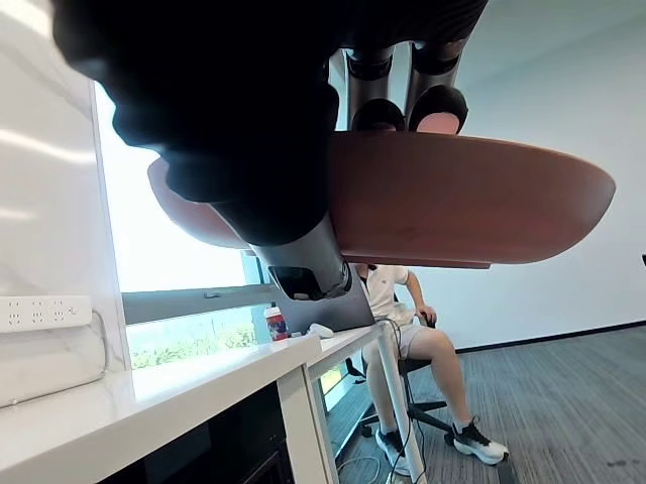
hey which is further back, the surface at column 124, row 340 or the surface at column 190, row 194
surface at column 124, row 340
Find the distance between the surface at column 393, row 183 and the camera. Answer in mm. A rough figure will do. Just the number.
83
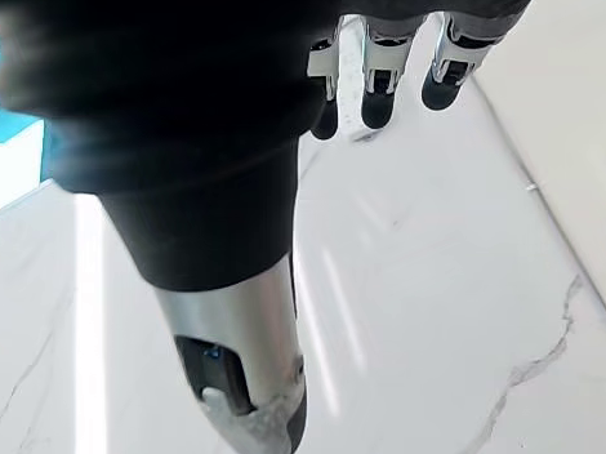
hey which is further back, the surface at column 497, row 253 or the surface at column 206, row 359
surface at column 497, row 253
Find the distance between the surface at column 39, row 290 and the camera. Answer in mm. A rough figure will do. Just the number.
832
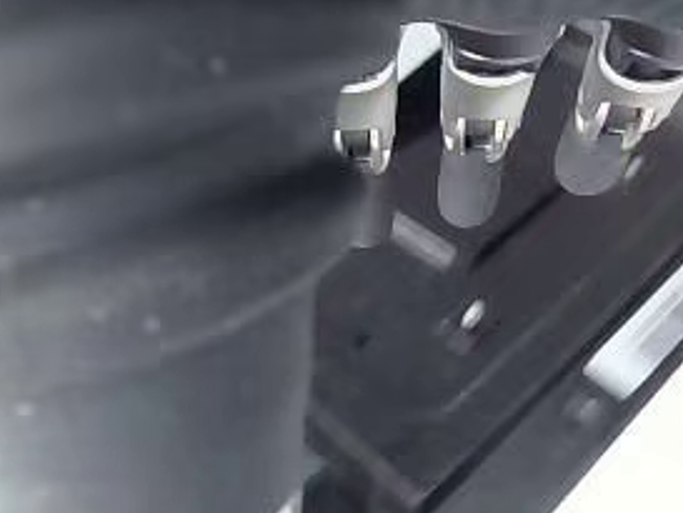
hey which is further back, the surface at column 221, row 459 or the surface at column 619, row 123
surface at column 619, row 123
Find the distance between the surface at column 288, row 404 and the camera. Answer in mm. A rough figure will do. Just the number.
68
